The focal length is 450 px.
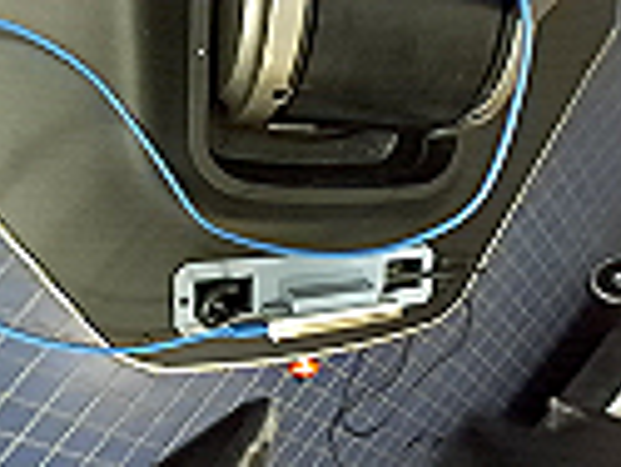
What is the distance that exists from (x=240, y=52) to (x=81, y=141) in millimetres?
109

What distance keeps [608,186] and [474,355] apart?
52.2 cm

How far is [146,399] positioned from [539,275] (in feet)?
2.89

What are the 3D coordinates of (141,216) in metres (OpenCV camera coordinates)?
(-0.105, -0.011, 0.281)

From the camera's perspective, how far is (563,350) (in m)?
1.17

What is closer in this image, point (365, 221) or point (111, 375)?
point (365, 221)

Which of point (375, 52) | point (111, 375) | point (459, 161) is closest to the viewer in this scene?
point (375, 52)

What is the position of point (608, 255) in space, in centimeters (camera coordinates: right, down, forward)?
(77.9, 5.8, 113.0)

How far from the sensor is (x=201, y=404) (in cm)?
72.7

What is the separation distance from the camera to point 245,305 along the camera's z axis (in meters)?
0.32

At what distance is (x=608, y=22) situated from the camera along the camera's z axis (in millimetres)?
426

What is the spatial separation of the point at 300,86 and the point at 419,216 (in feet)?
0.61

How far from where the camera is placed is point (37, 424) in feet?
2.03

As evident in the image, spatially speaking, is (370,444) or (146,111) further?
(370,444)

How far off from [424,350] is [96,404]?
2.036 ft

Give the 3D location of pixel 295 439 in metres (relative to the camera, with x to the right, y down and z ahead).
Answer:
(-0.028, 0.393, 0.838)

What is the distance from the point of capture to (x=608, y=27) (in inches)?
16.80

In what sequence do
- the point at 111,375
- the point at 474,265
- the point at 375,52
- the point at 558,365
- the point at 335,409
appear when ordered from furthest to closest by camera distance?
the point at 558,365
the point at 335,409
the point at 111,375
the point at 474,265
the point at 375,52

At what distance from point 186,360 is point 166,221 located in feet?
0.32

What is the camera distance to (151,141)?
0.877 feet

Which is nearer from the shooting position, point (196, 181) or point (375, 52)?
point (375, 52)

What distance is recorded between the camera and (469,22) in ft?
0.80

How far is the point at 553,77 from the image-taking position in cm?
41.4
